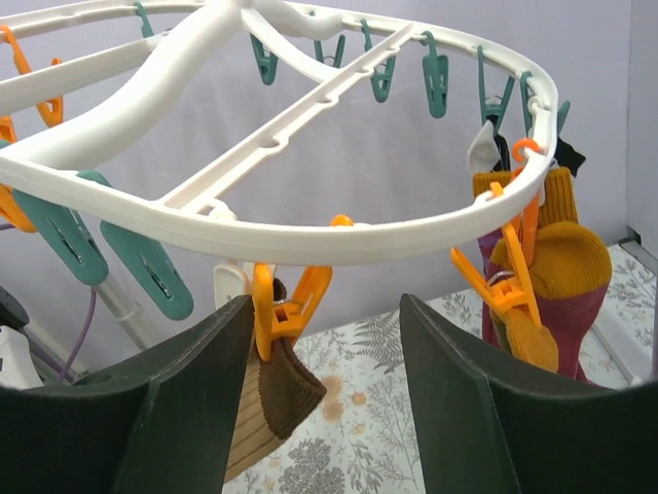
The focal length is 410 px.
Prompt: If the arm picks up the orange clip located at [51, 115] and sets it down on the tan sock located at [282, 391], is its sideways motion in the image rightward?
Response: yes

Prompt: Which side edge, left or right, could the orange clip located at [51, 115] reach only after the longer sideways trip?
Response: right

Prompt: Relative to the tan sock located at [282, 391], does the orange clip located at [51, 115] belong to the background or the foreground of the shot?
Response: the background

